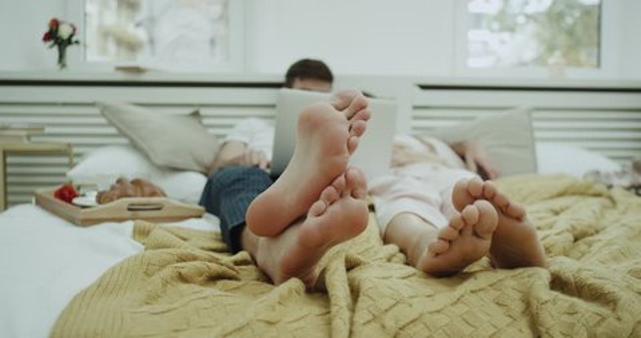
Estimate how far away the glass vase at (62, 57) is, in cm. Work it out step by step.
Edges: (62, 46), (61, 69)
Real span: about 10.3 cm
Span in the image = sqrt((62 - 61)^2 + (69 - 46)^2) = 23 px
Focal length: about 560 px
Distance from the camera = focal length * real span / span in the image = 560 * 10.3 / 23 = 250.8 cm
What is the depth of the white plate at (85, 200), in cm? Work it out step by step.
Edges: (71, 201), (96, 198)
Real span: about 6.3 cm
Span in the image = sqrt((96 - 71)^2 + (201 - 198)^2) = 25 px
Distance from the camera = focal length * real span / span in the image = 560 * 6.3 / 25 = 141.1 cm
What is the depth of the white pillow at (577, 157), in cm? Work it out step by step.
Edges: (536, 157), (619, 164)
Real span: about 34.3 cm
Span in the image = sqrt((619 - 536)^2 + (164 - 157)^2) = 83 px
Distance from the camera = focal length * real span / span in the image = 560 * 34.3 / 83 = 231.4 cm
